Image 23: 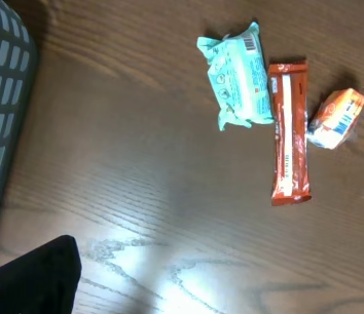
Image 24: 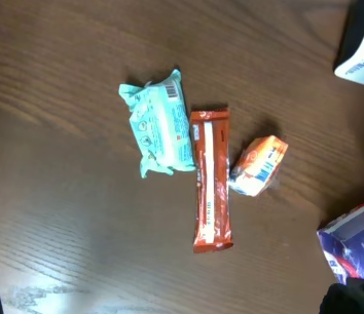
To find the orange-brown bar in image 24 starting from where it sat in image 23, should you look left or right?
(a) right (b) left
b

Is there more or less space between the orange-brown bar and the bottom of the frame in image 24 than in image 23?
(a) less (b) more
a

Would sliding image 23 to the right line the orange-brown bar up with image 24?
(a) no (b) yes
a

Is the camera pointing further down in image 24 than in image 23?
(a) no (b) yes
a

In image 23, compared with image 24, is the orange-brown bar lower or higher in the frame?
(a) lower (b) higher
b

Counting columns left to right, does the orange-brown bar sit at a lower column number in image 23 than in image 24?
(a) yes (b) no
b

